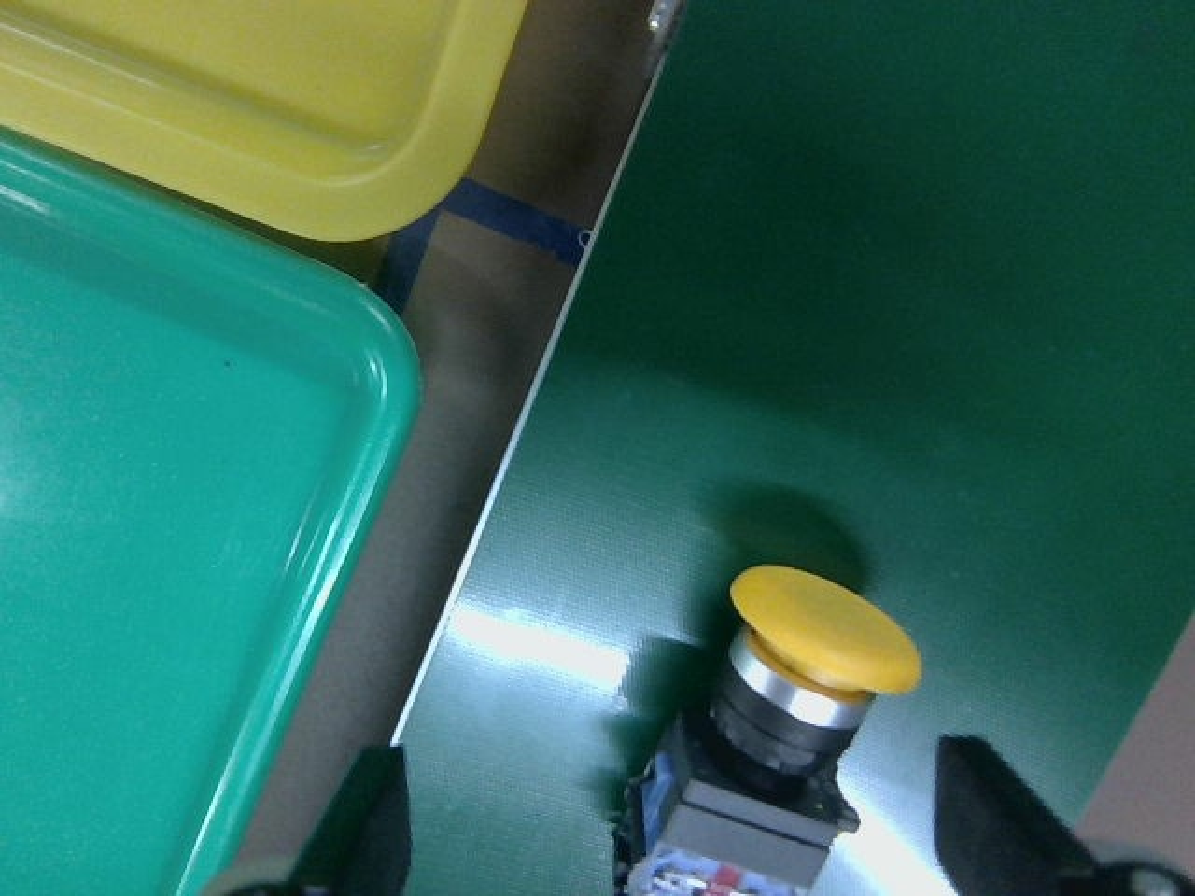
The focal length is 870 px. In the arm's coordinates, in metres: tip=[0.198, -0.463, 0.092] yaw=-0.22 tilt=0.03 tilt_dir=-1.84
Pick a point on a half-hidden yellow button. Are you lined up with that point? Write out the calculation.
Half-hidden yellow button: pixel (807, 700)
Going straight down, the gripper lands at: (658, 716)
Gap right in the image: about 0.026 m
Gap up in the image: about 0.010 m
Image right, in the arm's axes = (cos(yaw), sin(yaw)) = (cos(-0.22), sin(-0.22)) = (0.976, -0.218)
Image up, in the arm's axes = (-sin(yaw), cos(yaw)) = (0.218, 0.976)
Move = gap right * image right + gap up * image up = 0.026 * (0.976, -0.218) + 0.010 * (0.218, 0.976) = (0.028, 0.004) m
Target = tip + move = (0.198, -0.463) + (0.028, 0.004) = (0.226, -0.459) m
Length of the move = sqrt(0.028^2 + 0.004^2) = 0.028 m
Lined up (within 0.02 m)? 0.028 >= 0.02, so no
